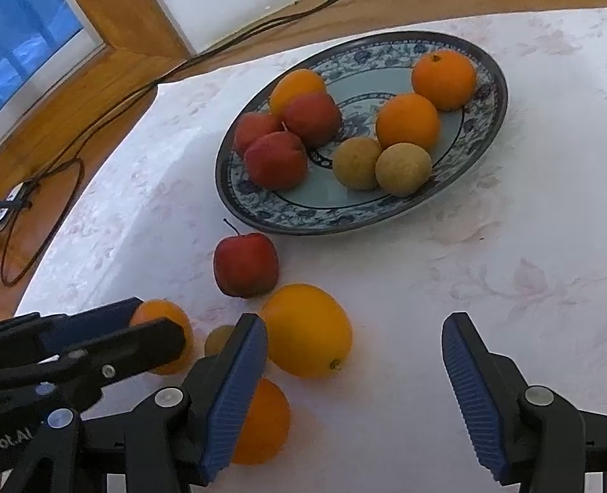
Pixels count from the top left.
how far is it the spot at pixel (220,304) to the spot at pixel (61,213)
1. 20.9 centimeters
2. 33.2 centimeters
2

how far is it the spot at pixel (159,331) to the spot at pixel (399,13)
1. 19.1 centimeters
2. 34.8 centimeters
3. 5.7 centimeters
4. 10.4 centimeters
2

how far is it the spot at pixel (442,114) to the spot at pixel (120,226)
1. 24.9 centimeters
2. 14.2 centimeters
1

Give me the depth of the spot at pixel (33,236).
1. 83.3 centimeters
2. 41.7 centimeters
2

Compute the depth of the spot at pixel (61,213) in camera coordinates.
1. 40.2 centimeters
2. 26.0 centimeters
1

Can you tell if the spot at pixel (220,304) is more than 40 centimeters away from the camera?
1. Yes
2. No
2

